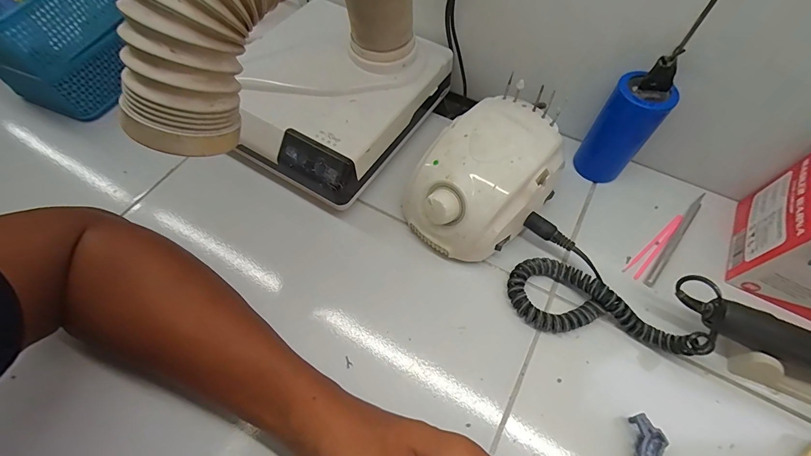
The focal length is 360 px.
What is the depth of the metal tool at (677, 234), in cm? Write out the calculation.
Opposite edges: (701, 194), (647, 286)
Physical size across the line of sight: about 10.4 cm
Apparent size = sqrt((701 - 647)^2 + (286 - 194)^2) = 107 px
Distance = focal length * physical size / apparent size = 360 * 10.4 / 107 = 35.0 cm
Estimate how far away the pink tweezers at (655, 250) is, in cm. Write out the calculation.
Opposite edges: (682, 215), (631, 277)
Physical size across the line of sight: about 7.7 cm
Apparent size = sqrt((682 - 631)^2 + (277 - 215)^2) = 80 px
Distance = focal length * physical size / apparent size = 360 * 7.7 / 80 = 34.6 cm
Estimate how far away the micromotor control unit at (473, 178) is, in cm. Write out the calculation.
Opposite edges: (541, 109), (423, 242)
Physical size across the line of sight: about 16.3 cm
Apparent size = sqrt((541 - 423)^2 + (242 - 109)^2) = 178 px
Distance = focal length * physical size / apparent size = 360 * 16.3 / 178 = 33.0 cm
